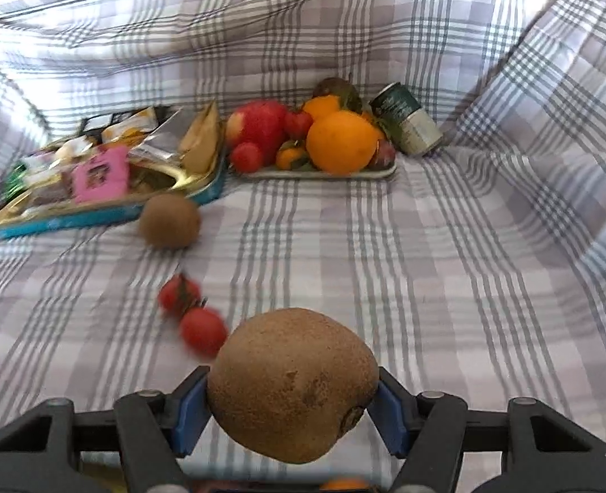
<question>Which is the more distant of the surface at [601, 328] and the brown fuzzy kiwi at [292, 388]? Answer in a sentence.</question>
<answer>Measured from the camera, the farther of the surface at [601, 328] and the brown fuzzy kiwi at [292, 388] is the surface at [601, 328].</answer>
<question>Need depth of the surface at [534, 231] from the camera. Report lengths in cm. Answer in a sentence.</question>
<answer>The distance between the lens and the surface at [534, 231] is 35 cm.</answer>
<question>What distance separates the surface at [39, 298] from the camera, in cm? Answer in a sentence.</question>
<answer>From where the picture was taken, the surface at [39, 298] is about 34 cm away.</answer>
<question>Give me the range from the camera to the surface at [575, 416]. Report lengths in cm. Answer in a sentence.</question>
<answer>The surface at [575, 416] sits 23 cm from the camera.</answer>
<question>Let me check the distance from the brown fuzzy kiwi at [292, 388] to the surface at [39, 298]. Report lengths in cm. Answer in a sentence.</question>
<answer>The distance separating the brown fuzzy kiwi at [292, 388] and the surface at [39, 298] is roughly 34 cm.</answer>
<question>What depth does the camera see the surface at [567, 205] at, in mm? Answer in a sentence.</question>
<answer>The camera is separated from the surface at [567, 205] by 302 mm.</answer>
